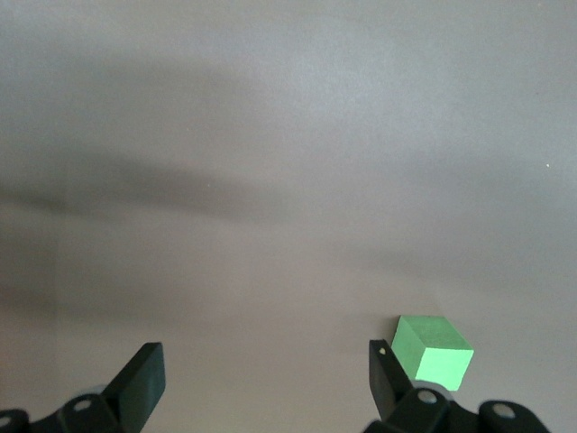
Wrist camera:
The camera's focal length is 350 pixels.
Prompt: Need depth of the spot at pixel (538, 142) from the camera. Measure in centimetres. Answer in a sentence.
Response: The depth of the spot at pixel (538, 142) is 36.0 centimetres.

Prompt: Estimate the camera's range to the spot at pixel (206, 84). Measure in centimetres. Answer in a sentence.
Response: The estimated depth of the spot at pixel (206, 84) from the camera is 30.2 centimetres.

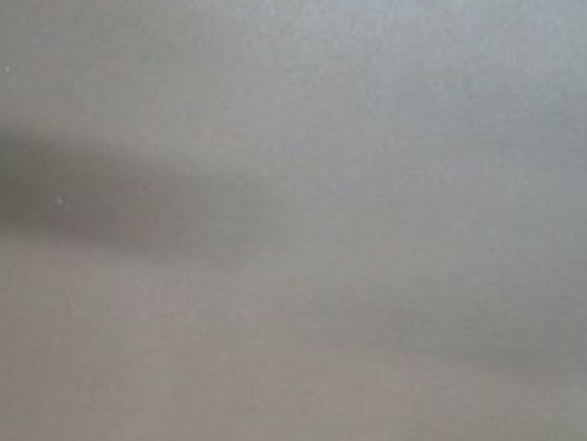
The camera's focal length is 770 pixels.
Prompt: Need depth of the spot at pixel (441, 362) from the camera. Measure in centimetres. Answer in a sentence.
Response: The depth of the spot at pixel (441, 362) is 35.9 centimetres.

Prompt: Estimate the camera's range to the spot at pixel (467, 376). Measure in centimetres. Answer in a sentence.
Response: The estimated depth of the spot at pixel (467, 376) from the camera is 36.5 centimetres.

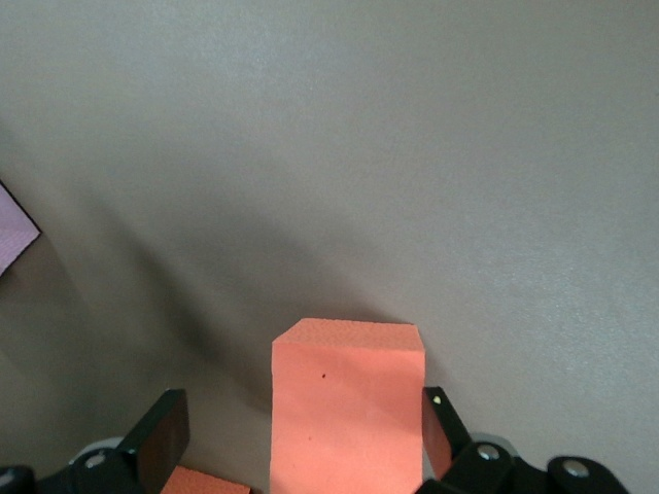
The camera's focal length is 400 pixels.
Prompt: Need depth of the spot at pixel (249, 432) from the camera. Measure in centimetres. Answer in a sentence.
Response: The depth of the spot at pixel (249, 432) is 21.4 centimetres.

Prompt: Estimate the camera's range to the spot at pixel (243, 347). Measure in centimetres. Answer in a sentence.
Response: The estimated depth of the spot at pixel (243, 347) from the camera is 21.6 centimetres.

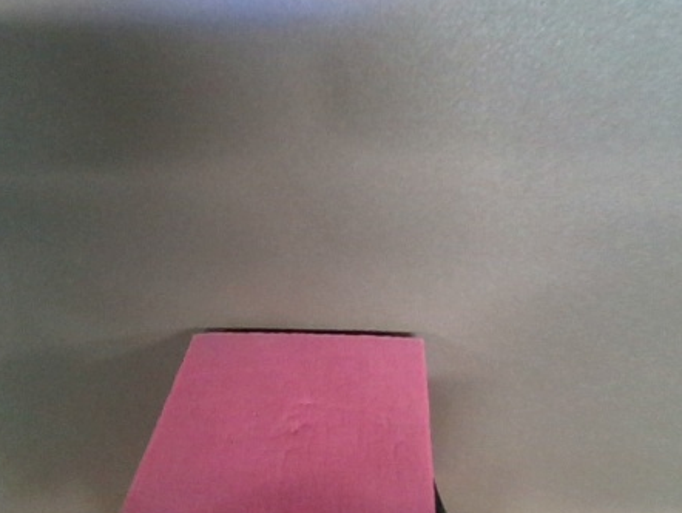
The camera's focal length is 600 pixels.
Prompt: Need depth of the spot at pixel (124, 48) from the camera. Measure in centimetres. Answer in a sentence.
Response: The depth of the spot at pixel (124, 48) is 13.2 centimetres.

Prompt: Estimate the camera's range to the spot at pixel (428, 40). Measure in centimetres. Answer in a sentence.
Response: The estimated depth of the spot at pixel (428, 40) from the camera is 12.9 centimetres.

